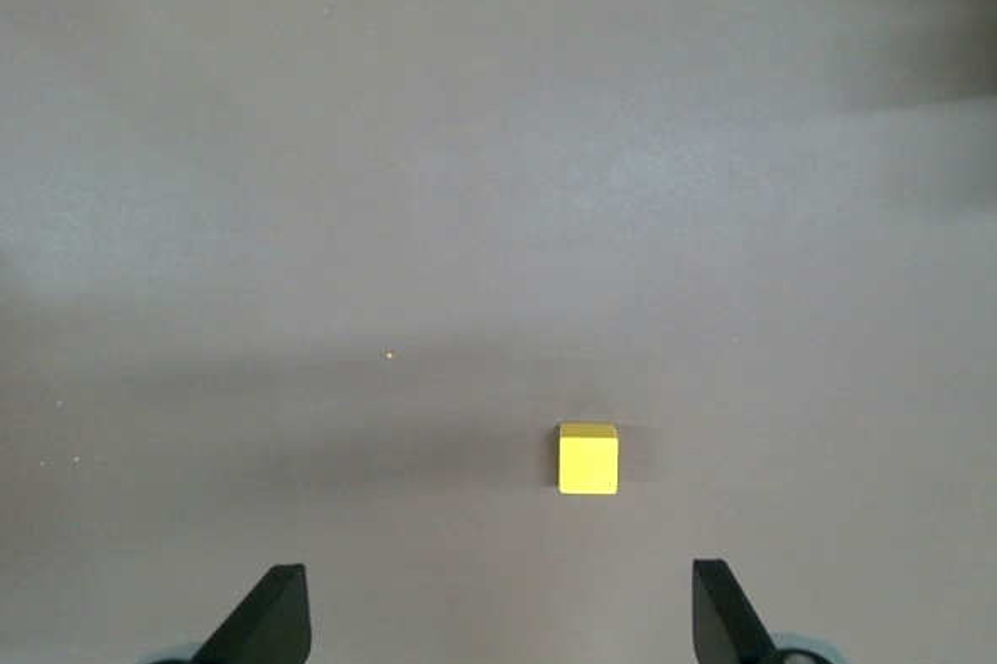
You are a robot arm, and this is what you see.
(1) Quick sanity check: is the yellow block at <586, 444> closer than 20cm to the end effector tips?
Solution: no
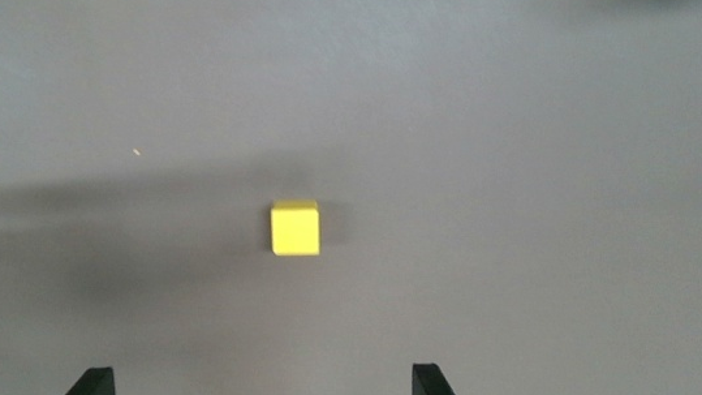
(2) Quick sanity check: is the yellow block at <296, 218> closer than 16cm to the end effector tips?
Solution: no
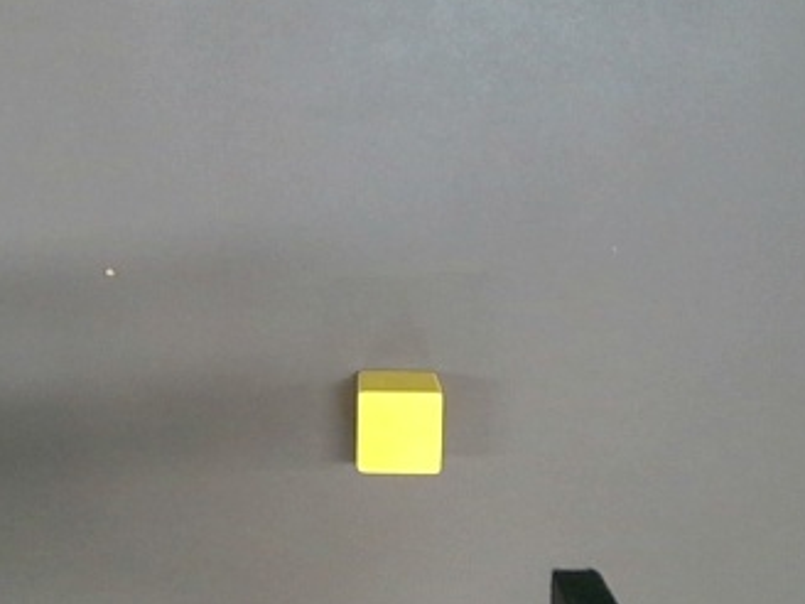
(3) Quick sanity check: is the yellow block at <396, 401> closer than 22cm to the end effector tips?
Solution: no
